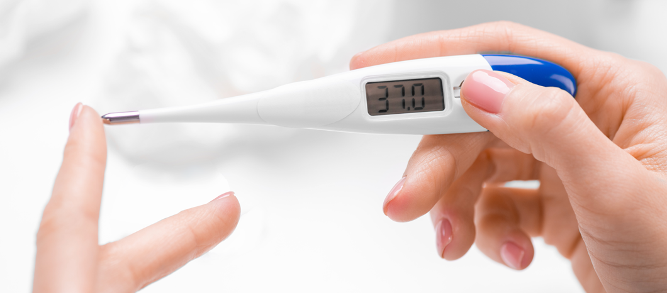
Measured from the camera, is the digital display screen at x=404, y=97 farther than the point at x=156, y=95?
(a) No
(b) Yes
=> (a)
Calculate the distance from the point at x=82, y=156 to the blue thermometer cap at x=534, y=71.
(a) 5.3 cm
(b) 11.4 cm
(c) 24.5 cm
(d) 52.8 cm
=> (b)
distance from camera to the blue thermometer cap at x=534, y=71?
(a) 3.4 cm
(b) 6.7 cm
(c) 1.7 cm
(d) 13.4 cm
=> (d)
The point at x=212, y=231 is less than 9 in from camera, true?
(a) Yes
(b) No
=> (a)
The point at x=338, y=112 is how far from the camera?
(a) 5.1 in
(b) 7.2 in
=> (a)
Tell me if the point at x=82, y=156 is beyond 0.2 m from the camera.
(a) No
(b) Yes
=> (a)
